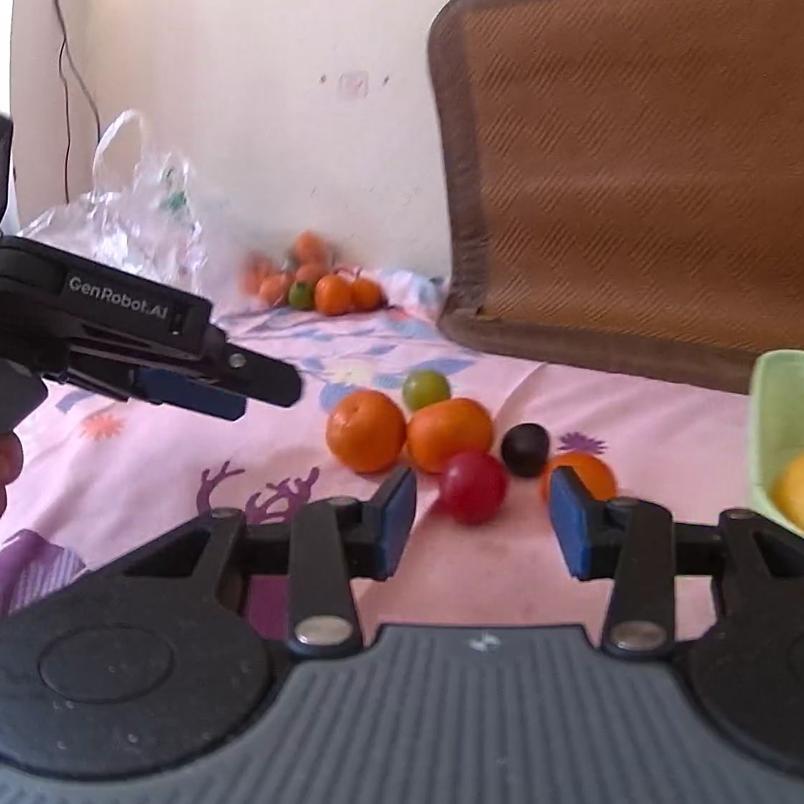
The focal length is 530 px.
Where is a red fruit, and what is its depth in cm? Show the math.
Pixel: (472, 486)
Edges: (465, 525), (480, 451)
Apparent size = √((480 − 465)² + (525 − 451)²) = 76 px
True size ≈ 3.1 cm
Depth = focal length × true size / apparent size = 530 × 3.1 / 76 = 21.6 cm
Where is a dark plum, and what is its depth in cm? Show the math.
Pixel: (524, 448)
Edges: (525, 423), (525, 479)
Apparent size = 479 − 423 = 56 px
True size ≈ 2.6 cm
Depth = focal length × true size / apparent size = 530 × 2.6 / 56 = 24.6 cm
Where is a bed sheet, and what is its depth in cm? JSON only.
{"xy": [492, 580], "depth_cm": 18.2}
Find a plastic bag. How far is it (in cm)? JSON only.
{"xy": [128, 216], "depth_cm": 46.7}
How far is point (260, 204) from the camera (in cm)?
55.7
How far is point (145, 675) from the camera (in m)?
0.042
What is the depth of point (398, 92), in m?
0.450
